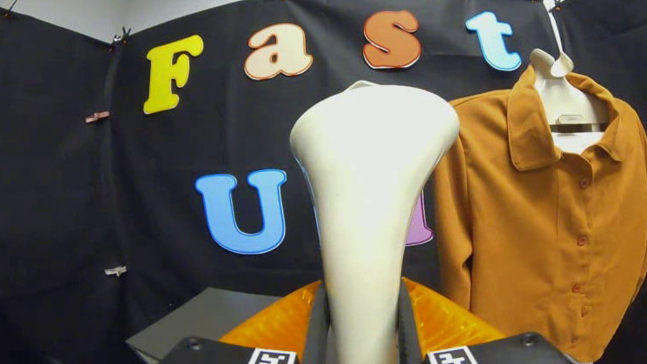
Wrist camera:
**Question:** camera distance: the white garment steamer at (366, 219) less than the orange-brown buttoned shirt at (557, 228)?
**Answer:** Yes

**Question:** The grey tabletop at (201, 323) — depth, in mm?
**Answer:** Maybe 463 millimeters.

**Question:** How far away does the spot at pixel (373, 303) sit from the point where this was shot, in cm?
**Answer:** That's 11.3 centimeters.

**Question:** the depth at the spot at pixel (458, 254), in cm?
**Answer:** I'd say 32.2 centimeters.

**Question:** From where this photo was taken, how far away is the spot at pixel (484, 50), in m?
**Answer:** I'd say 0.803 meters.

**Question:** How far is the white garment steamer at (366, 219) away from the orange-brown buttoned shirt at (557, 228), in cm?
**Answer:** 35.4 centimeters

